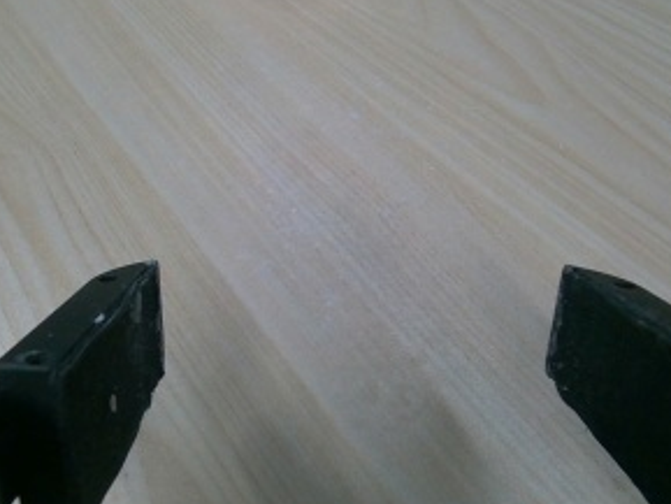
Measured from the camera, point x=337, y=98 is 18.0 cm away.
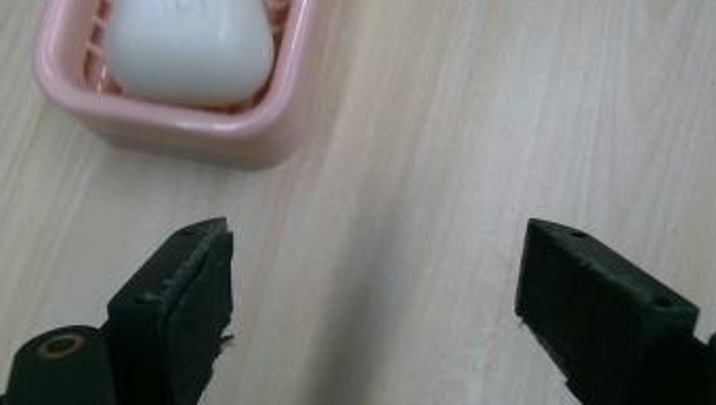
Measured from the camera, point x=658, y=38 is 18.7 cm away.
